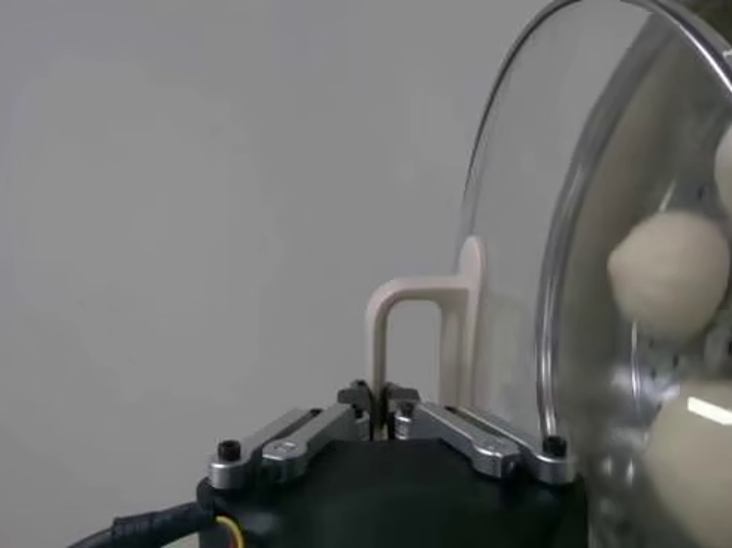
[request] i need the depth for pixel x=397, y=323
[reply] approx. 55.4 cm
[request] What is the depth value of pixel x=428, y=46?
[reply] approx. 50.6 cm
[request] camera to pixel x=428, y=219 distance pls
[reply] approx. 53.4 cm
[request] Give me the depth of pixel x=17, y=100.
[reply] approx. 52.0 cm
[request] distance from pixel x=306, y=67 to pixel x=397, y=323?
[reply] approx. 29.2 cm
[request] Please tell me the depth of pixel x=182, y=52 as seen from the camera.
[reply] approx. 51.2 cm
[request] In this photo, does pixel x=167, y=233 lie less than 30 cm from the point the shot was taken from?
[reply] no
